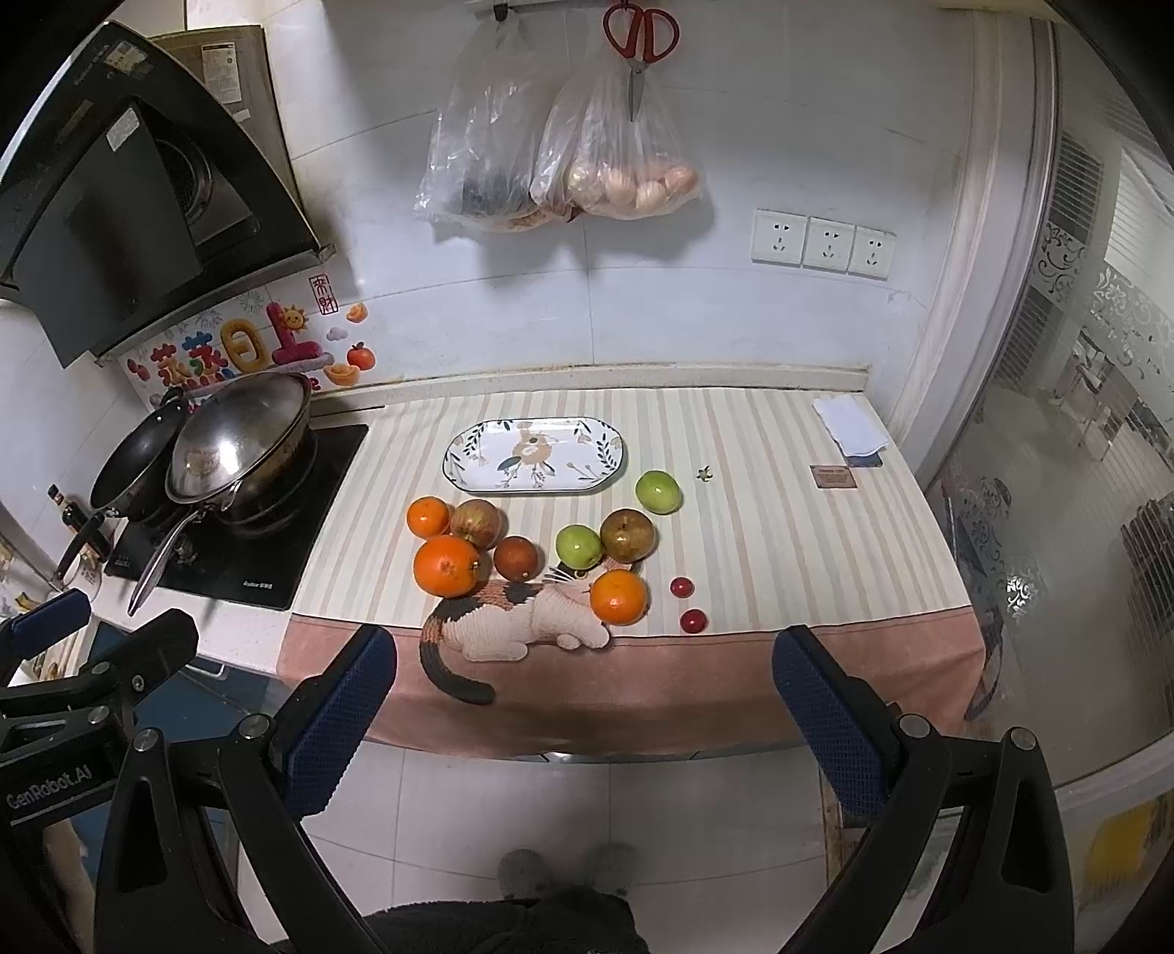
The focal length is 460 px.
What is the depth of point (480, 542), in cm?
58.2
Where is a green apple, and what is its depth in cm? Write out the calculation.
Position in the image: (657, 490)
Opposite edges: (645, 472), (672, 513)
Apparent size = √((672 − 645)² + (513 − 472)²) = 49 px
Physical size ≈ 6.6 cm
Distance from the camera = focal length × physical size / apparent size = 460 × 6.6 / 49 = 62.0 cm
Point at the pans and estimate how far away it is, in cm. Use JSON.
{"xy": [219, 454], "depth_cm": 52.6}
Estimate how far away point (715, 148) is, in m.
0.482
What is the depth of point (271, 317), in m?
0.689
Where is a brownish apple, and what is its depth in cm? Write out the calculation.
Position in the image: (626, 536)
Opposite edges: (603, 552), (651, 521)
Apparent size = √((651 − 603)² + (552 − 521)²) = 57 px
Physical size ≈ 7.0 cm
Distance from the camera = focal length × physical size / apparent size = 460 × 7.0 / 57 = 56.5 cm
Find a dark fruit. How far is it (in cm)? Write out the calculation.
Position in the image: (516, 558)
Opposite edges: (493, 559), (544, 559)
Apparent size = 544 − 493 = 51 px
Physical size ≈ 6.4 cm
Distance from the camera = focal length × physical size / apparent size = 460 × 6.4 / 51 = 57.7 cm
